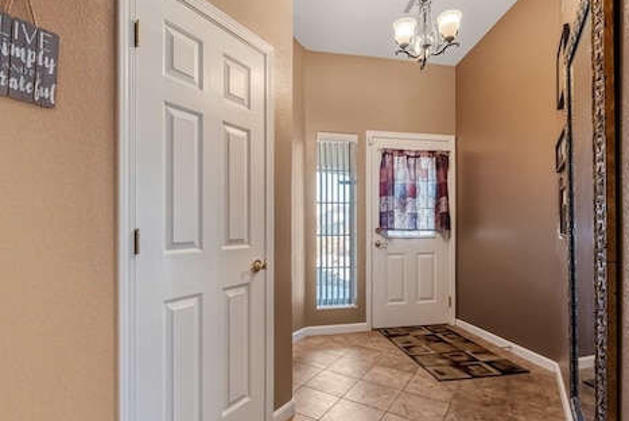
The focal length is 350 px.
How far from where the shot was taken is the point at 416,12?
10.5 ft

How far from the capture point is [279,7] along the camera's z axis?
2068 mm

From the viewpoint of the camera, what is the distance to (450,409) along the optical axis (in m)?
2.08

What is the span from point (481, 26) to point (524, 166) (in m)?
1.44

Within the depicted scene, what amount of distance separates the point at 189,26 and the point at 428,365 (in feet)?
9.20

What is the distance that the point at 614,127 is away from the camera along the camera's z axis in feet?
3.38

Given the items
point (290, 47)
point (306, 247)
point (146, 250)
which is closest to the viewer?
point (146, 250)

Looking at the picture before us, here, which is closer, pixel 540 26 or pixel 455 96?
pixel 540 26

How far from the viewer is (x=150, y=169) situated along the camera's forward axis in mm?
1287

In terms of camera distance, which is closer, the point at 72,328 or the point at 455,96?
the point at 72,328

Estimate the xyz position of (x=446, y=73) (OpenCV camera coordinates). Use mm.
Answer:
(1489, -1537, 4154)

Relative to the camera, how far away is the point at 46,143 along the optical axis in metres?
1.03

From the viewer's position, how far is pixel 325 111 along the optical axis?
3.81m

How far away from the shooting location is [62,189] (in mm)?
1056

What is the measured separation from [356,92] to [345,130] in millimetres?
443

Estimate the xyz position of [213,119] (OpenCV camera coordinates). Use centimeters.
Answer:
(-45, -40, 156)

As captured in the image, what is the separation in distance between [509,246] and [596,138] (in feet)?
7.33

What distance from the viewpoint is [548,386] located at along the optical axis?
2393 millimetres

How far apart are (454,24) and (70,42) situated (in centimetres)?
225

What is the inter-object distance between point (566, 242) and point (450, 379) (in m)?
1.23

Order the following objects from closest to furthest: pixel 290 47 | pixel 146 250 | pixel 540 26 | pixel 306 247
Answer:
pixel 146 250
pixel 290 47
pixel 540 26
pixel 306 247

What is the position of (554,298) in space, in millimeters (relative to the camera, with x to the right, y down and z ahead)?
(1726, 647, 2548)

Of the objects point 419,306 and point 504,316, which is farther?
point 419,306
